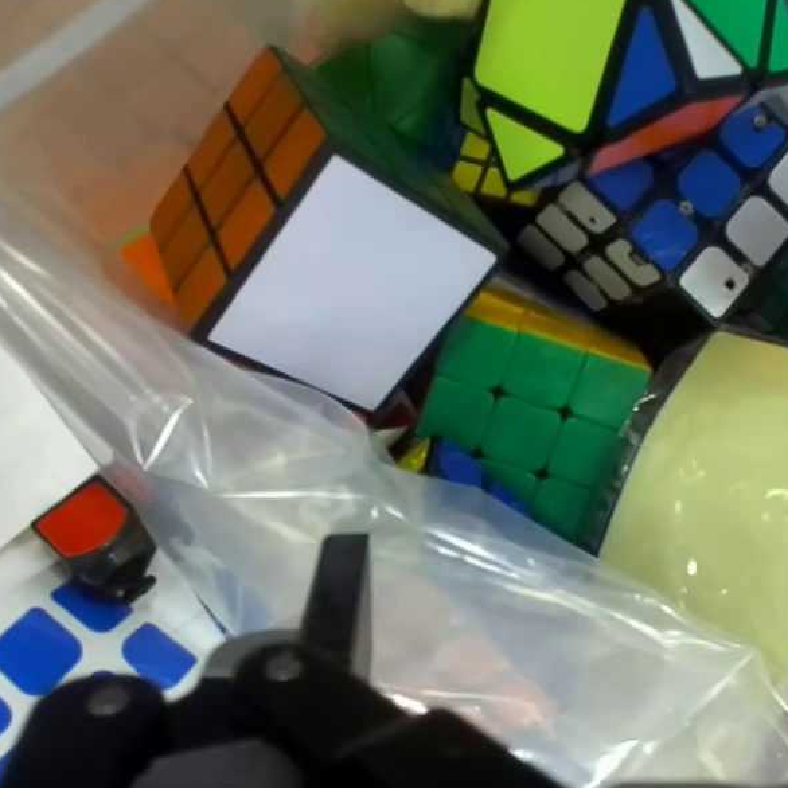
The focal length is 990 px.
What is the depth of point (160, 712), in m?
0.107
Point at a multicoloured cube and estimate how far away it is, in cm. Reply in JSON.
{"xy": [331, 249], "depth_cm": 21.7}
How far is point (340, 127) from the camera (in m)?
0.214
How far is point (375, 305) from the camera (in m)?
0.230
